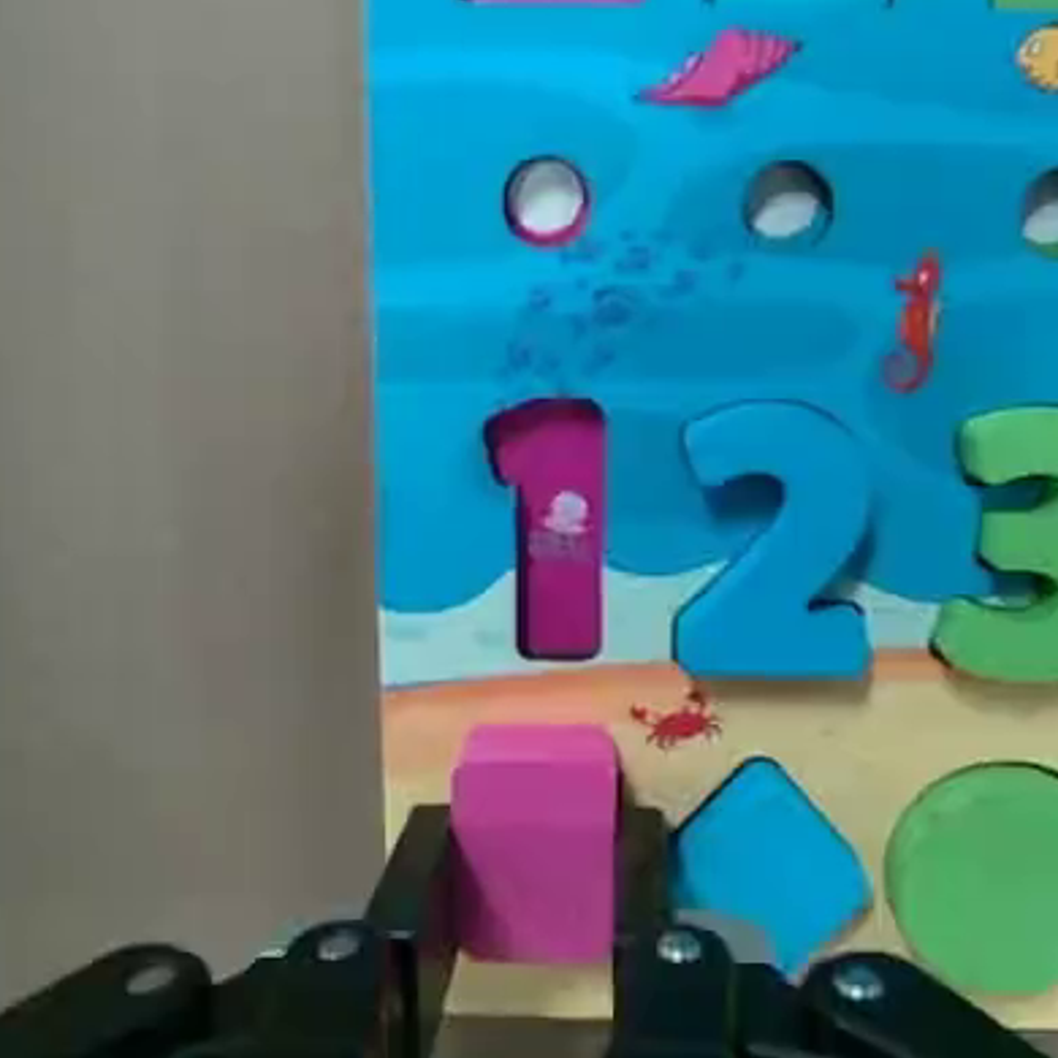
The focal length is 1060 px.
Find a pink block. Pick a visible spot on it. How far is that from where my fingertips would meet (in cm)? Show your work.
Where the fingertips would meet: pixel (540, 863), depth ~ 15.6 cm
Pink block: pixel (533, 804), depth ~ 14.6 cm
Forward = object depth - fingertip depth = 14.6 - 15.6 = -1.0 cm
Right of the fingertips ~ -0.1 cm
Down from the fingertips ~ -1.1 cm
Total distance = sqrt(forward**2 + right**2 + down**2) = sqrt((-1.0)**2 + (-0.1)**2 + (-1.1)**2) = 1.5 cm
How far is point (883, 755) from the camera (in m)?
0.157
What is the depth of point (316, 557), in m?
0.159
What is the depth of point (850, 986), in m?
0.101
